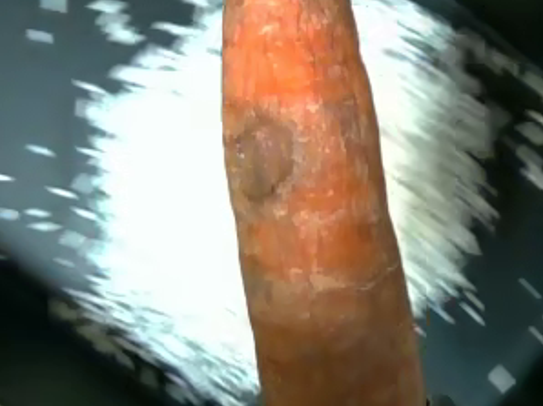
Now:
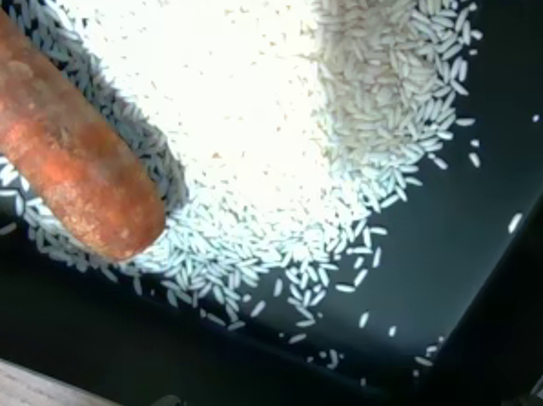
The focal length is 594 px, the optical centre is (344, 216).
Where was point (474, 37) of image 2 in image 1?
[494, 215]
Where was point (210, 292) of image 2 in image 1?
[214, 398]
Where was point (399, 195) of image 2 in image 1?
hidden
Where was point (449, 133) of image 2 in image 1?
[457, 292]
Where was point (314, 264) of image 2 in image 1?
hidden
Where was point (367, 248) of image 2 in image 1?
hidden
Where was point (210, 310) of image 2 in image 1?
out of view
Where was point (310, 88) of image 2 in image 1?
hidden
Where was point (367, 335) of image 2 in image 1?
out of view
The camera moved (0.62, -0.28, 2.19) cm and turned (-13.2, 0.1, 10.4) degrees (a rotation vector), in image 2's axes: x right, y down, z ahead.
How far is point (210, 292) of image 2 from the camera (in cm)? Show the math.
Same point in image 1: (214, 398)
Lens distortion: small
Without the rotation = (214, 398) rotated by (13.2, -0.1, -10.4) degrees = (240, 276)
Disparity in x = 240 - 210 = 30 px
Pixels from centre = 240 - 344 = -104 px
Depth = (focal length * move right - pixels from centre * move ahead) / disparity = (594 * 0.62 - (-104) * 2.19) / 30 = (368.28 - (-227.76)) / 30 = 596.04 / 30 = 19.9 cm
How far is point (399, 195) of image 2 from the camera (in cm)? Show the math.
Same point in image 1: hidden, so can't triangulate
Depth ~ 18.6 cm
